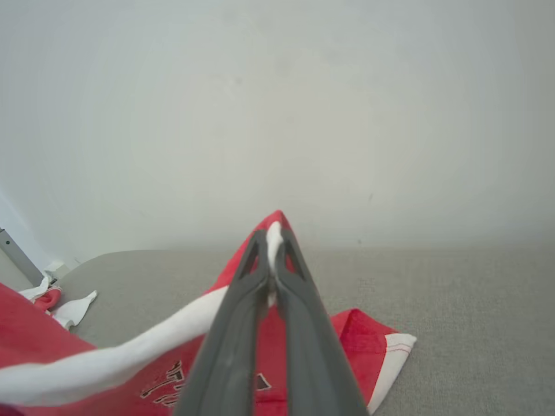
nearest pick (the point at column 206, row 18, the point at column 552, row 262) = point at column 552, row 262
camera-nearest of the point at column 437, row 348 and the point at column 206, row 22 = point at column 437, row 348
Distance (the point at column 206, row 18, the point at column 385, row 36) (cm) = 23
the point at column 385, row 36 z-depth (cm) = 33
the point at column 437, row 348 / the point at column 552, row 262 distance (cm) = 16
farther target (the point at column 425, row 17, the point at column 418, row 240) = point at column 418, row 240
